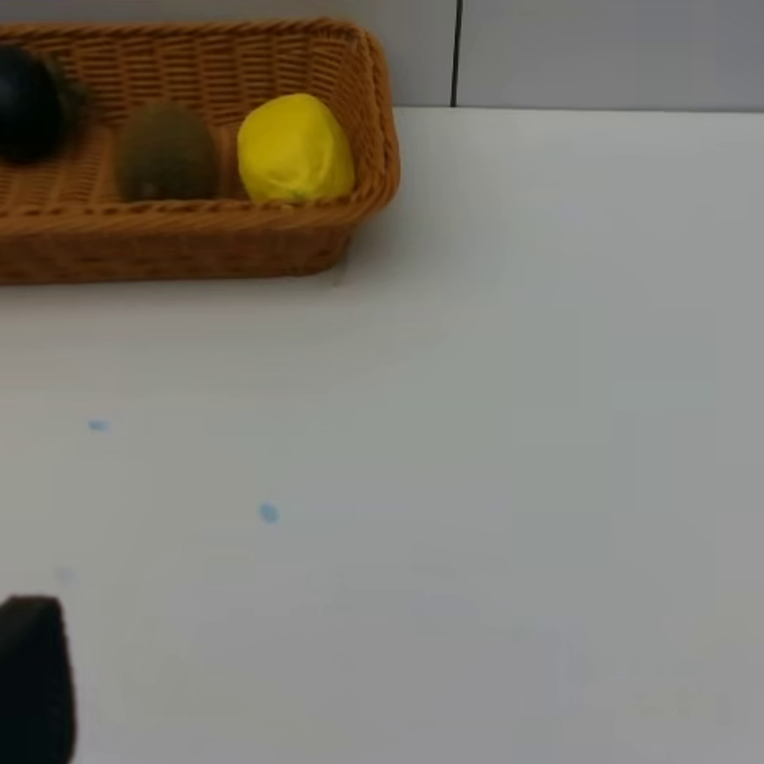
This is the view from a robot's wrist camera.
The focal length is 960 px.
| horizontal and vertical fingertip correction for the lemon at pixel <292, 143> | 64 millimetres to the left, then 0 millimetres up |
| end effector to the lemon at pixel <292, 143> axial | 423 millimetres |
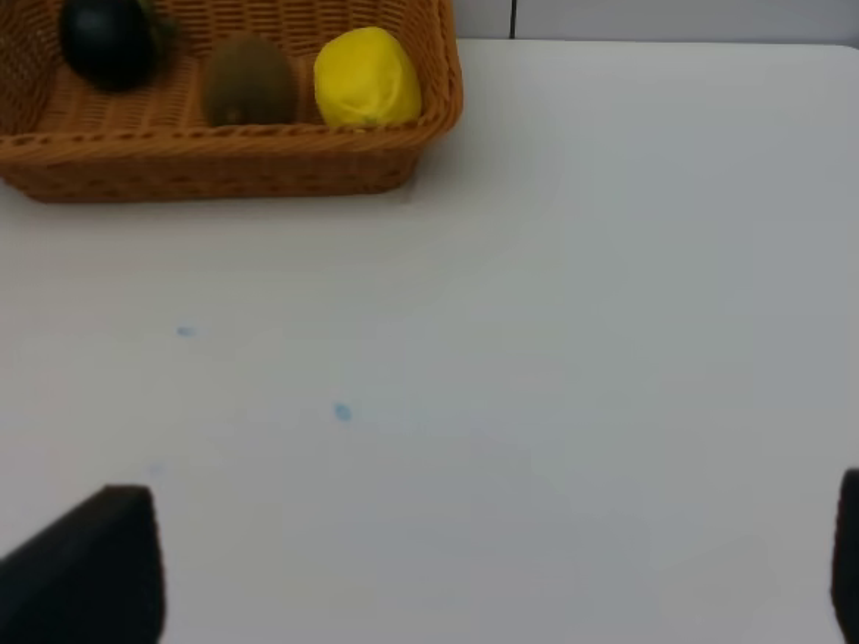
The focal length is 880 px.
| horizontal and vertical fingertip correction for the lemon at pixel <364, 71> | 58 millimetres to the left, then 5 millimetres up |
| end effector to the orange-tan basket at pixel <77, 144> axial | 318 millimetres |
